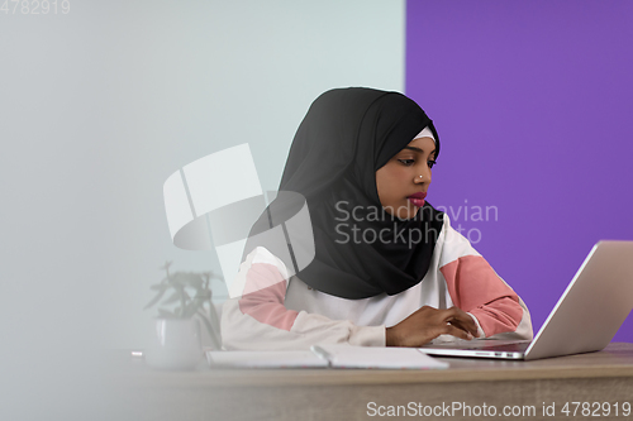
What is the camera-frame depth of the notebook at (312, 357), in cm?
362.5
